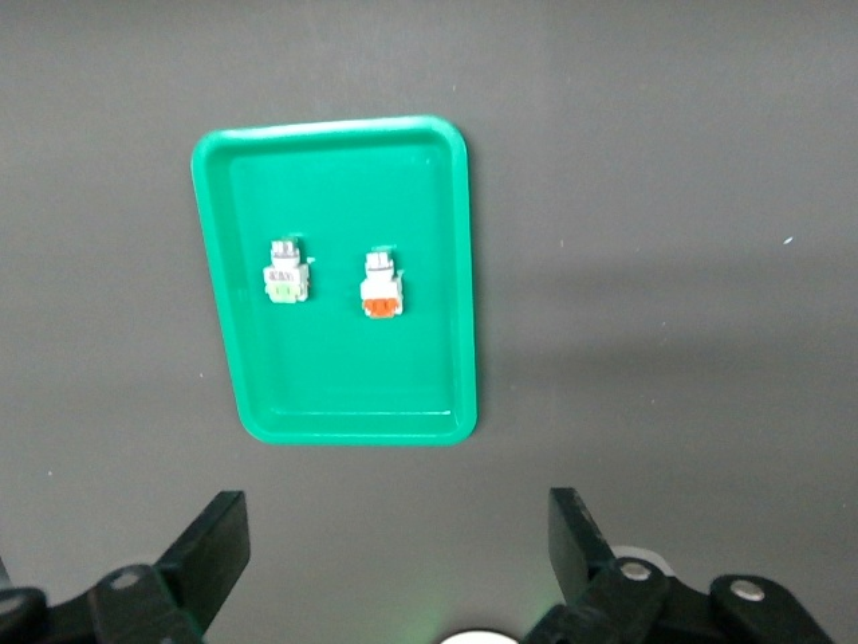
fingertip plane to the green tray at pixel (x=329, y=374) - 0.41 m.
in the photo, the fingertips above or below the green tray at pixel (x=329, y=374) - Below.
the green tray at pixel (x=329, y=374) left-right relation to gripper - Left.
